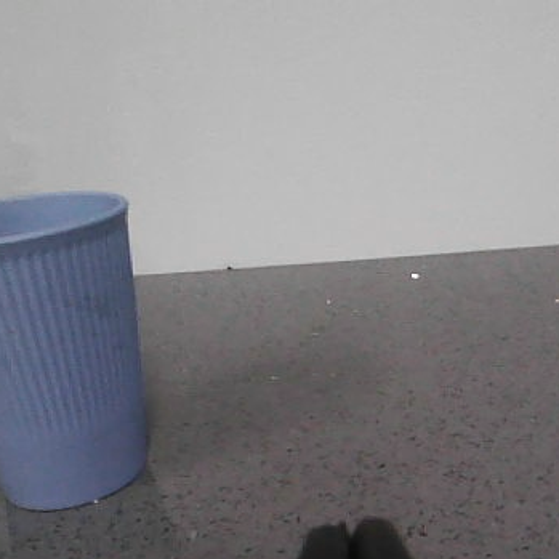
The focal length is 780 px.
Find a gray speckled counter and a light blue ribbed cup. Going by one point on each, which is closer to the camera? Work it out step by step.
Gray speckled counter: pixel (511, 450), depth ≈ 30.8 cm
Light blue ribbed cup: pixel (32, 343), depth ≈ 26.3 cm
Depths: 26.3 < 30.8
Closer: light blue ribbed cup
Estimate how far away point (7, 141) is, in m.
0.559
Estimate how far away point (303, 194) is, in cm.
56.7
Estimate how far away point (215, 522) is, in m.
0.280
